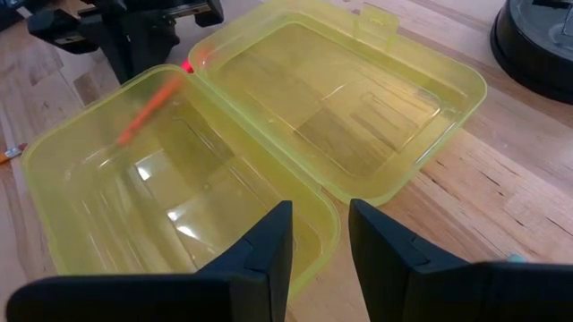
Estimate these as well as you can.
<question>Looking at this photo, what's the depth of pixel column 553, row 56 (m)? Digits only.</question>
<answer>0.19</answer>
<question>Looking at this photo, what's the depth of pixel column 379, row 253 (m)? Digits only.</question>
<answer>0.07</answer>
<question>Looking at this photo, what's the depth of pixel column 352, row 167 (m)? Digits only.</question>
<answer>0.21</answer>
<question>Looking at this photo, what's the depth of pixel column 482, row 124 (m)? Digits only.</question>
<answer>0.20</answer>
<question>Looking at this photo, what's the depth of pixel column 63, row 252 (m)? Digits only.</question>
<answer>0.17</answer>
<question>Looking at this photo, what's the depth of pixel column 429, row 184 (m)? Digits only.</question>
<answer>0.19</answer>
